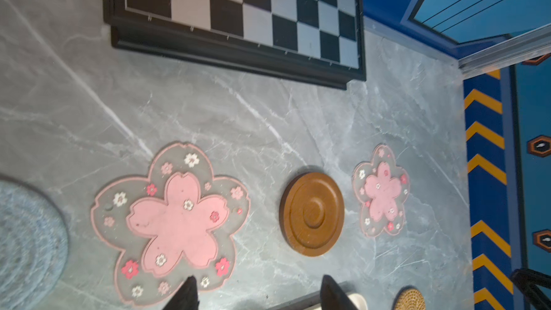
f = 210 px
how far sideways is the blue-grey coaster at pixel (x=17, y=228) from the tool tip
A) 0.190 m right B) 0.190 m left
B
Would you say the pink flower-shaped coaster at pixel (x=168, y=217) is left or right of the gripper?
A) right B) left
B
Tell the distance of the fingers tips to the brown round coaster at pixel (x=311, y=205).
A) 0.216 m B) 0.339 m
A
